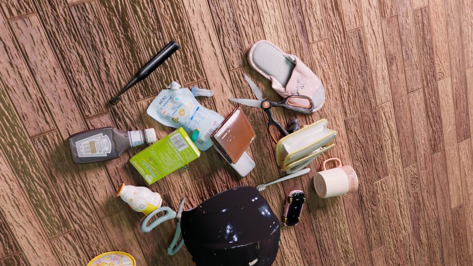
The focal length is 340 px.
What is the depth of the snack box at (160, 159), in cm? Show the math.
Opposite edges: (139, 173), (192, 141)
Actual size across the view ≈ 15.4 cm
Size in pixels = √((192 − 139)² + (173 − 141)²) = 62 px
Depth = focal length × actual size ÷ size in pixels = 340 × 15.4 ÷ 62 = 84.5 cm
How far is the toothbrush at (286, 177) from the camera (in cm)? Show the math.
Opposite edges: (257, 189), (310, 170)
Actual size across the view ≈ 16.9 cm
Size in pixels = √((310 − 257)² + (189 − 170)²) = 56 px
Depth = focal length × actual size ÷ size in pixels = 340 × 16.9 ÷ 56 = 102.6 cm
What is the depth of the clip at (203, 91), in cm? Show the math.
Opposite edges: (191, 90), (212, 95)
Actual size across the view ≈ 5.7 cm
Size in pixels = √((212 − 191)² + (95 − 90)²) = 22 px
Depth = focal length × actual size ÷ size in pixels = 340 × 5.7 ÷ 22 = 88.1 cm
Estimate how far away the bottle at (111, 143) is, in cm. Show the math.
Opposite edges: (69, 150), (155, 134)
Actual size across the view ≈ 21.1 cm
Size in pixels = √((155 − 69)² + (150 − 134)²) = 87 px
Depth = focal length × actual size ÷ size in pixels = 340 × 21.1 ÷ 87 = 82.5 cm
